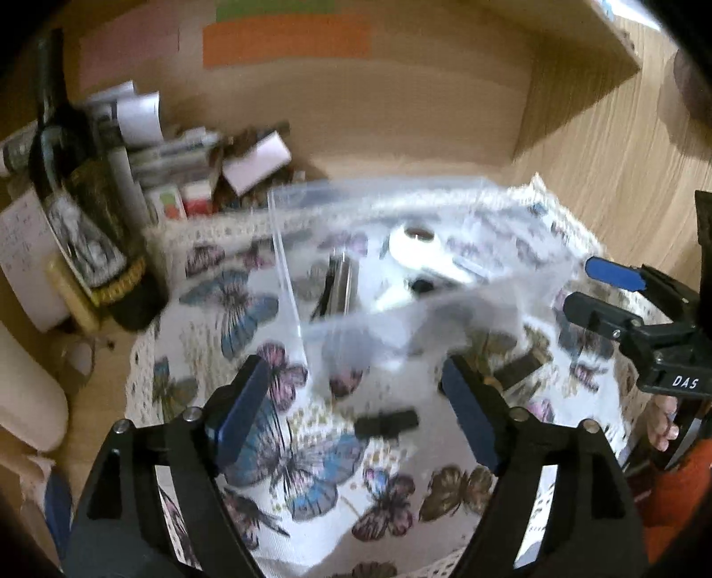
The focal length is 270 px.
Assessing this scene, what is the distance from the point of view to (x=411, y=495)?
13.3 centimetres

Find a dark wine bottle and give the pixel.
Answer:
[85, 200]

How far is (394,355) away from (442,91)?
378 millimetres

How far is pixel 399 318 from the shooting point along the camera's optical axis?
0.154 metres

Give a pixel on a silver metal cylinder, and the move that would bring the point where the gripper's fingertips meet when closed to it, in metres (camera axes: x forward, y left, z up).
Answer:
[341, 289], offset (0.105, 0.013, 0.033)

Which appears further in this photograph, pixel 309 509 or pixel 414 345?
pixel 414 345

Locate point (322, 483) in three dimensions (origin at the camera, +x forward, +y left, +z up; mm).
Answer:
(137, 21, -122)

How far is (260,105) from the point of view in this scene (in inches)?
10.52

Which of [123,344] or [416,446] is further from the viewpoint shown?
[123,344]

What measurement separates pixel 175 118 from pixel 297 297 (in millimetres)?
274

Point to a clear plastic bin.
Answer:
[285,267]

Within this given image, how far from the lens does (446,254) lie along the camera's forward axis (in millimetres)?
253

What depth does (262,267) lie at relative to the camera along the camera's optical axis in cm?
25.9

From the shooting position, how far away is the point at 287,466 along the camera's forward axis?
0.468ft

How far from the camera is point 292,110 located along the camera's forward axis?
286 mm

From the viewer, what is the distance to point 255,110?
26.9 cm

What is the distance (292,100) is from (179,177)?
175 mm

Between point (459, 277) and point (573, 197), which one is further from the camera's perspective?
point (573, 197)

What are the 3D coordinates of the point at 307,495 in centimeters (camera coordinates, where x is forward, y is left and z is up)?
(13.1, 3.0, -12.8)

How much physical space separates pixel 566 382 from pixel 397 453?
174mm
